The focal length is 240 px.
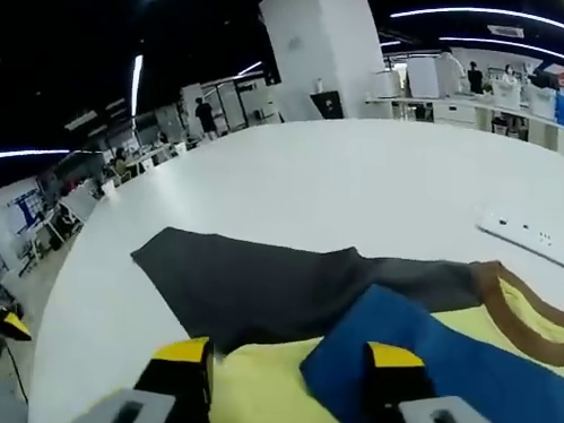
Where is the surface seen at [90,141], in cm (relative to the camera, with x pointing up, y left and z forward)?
(173.3, 443.5, 405.1)

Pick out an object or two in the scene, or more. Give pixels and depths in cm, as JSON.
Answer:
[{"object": "white table", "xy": [361, 181], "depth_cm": 36.4}]

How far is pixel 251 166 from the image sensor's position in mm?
595

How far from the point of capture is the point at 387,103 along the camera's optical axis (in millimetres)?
2204

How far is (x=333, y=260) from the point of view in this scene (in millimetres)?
211

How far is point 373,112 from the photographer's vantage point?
230.7cm

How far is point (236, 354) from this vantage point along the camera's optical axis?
142 mm

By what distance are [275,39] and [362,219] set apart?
10.508 feet

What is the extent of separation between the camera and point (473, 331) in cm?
10.4

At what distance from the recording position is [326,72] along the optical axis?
2.211 meters

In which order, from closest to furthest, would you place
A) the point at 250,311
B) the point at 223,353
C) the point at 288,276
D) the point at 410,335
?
the point at 410,335 < the point at 223,353 < the point at 250,311 < the point at 288,276

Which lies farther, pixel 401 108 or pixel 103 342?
pixel 401 108

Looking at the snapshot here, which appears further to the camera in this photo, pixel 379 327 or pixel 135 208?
pixel 135 208

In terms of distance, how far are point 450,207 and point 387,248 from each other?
0.120 metres

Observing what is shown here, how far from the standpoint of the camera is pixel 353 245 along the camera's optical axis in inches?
8.96

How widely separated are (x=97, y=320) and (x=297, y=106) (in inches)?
115.80

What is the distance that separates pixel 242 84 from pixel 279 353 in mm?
5910

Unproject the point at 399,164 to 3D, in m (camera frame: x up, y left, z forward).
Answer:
(0.090, -0.217, 0.398)
